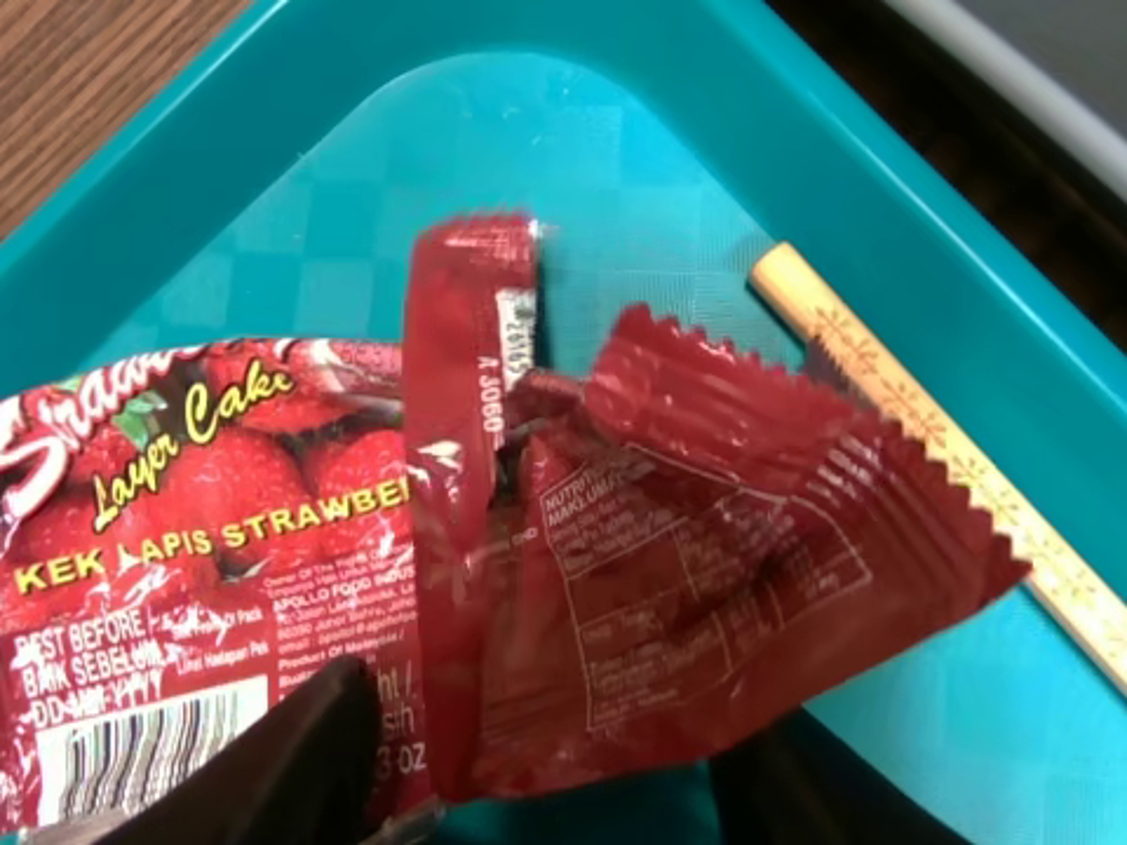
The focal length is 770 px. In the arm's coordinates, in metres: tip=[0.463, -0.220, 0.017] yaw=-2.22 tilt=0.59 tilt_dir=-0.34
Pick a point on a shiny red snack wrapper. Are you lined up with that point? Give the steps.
Shiny red snack wrapper: at (569, 517)
Where the gripper would land: (539, 694)
Offset right in the picture ~ 0.006 m
Offset up in the picture ~ 0.023 m
Picture right, in the arm's axes = (cos(yaw), sin(yaw)) = (cos(-2.22), sin(-2.22)) = (-0.605, -0.797)
Picture up, in the arm's axes = (-sin(yaw), cos(yaw)) = (0.797, -0.605)
Move = offset right * picture right + offset up * picture up = 0.006 * (-0.605, -0.797) + 0.023 * (0.797, -0.605) = (0.015, -0.019) m
Goal = tip + move = (0.463, -0.220) + (0.015, -0.019) = (0.478, -0.239) m
Distance to move = sqrt(0.015**2 + (-0.019)**2) = 0.024 m
Lined up (within 0.02 m)? 0.024 >= 0.02, so no
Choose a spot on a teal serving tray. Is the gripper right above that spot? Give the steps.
Teal serving tray: at (778, 212)
Where the gripper would land: (539, 694)
Offset right in the picture ~ 0.031 m
Offset up in the picture ~ 0.065 m
Picture right, in the arm's axes = (cos(yaw), sin(yaw)) = (cos(-2.22), sin(-2.22)) = (-0.605, -0.797)
Picture up, in the arm's axes = (-sin(yaw), cos(yaw)) = (0.797, -0.605)
Move = offset right * picture right + offset up * picture up = 0.031 * (-0.605, -0.797) + 0.065 * (0.797, -0.605) = (0.033, -0.064) m
Goal = tip + move = (0.463, -0.220) + (0.033, -0.064) = (0.496, -0.284) m
Distance to move = sqrt(0.033**2 + (-0.064)**2) = 0.072 m
Lined up (within 0.02 m)? 0.072 >= 0.02, so no
